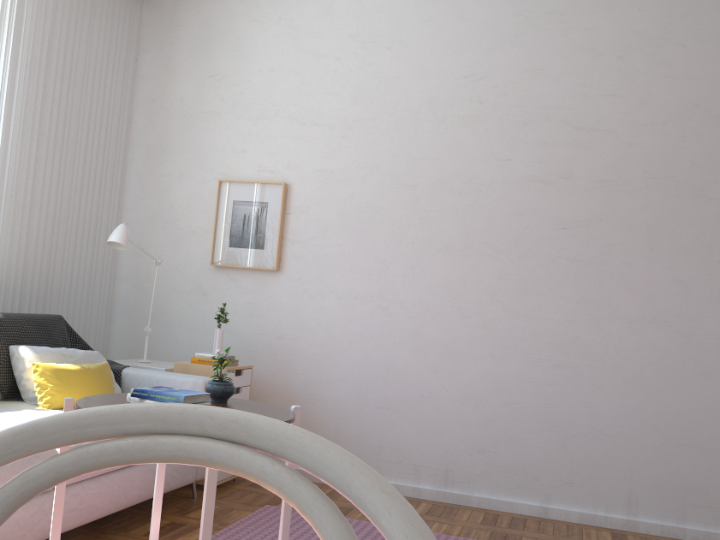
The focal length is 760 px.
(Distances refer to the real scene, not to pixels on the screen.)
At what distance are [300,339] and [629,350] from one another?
1831 millimetres

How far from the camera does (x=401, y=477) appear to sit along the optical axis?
4.22 meters

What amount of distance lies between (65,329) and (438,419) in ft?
6.66

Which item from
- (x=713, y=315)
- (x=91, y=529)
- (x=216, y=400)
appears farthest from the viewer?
(x=713, y=315)

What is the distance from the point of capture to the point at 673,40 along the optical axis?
13.2 ft

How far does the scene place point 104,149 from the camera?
449cm

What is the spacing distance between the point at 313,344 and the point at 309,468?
4004mm

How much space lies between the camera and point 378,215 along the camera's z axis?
4.38 m

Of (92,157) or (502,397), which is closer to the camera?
(502,397)

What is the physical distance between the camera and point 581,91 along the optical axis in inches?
162

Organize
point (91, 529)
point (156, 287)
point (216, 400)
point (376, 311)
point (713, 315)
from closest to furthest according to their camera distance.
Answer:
1. point (216, 400)
2. point (91, 529)
3. point (713, 315)
4. point (376, 311)
5. point (156, 287)

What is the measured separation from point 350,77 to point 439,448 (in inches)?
86.7

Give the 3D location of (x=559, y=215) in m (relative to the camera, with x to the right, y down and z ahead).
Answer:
(1.08, -0.30, 4.10)

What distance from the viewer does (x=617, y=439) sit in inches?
155

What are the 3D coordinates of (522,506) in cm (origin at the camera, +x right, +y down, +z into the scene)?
(87, 126, 402)

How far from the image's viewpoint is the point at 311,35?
4591 mm

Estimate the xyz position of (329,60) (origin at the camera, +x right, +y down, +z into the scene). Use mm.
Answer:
(-184, -1251, 4546)

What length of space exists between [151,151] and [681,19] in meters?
3.18

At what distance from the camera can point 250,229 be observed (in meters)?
4.55

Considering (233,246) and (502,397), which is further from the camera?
(233,246)

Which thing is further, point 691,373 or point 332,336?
point 332,336

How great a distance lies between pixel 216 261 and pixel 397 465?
162 centimetres

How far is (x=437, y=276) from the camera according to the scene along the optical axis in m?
4.26
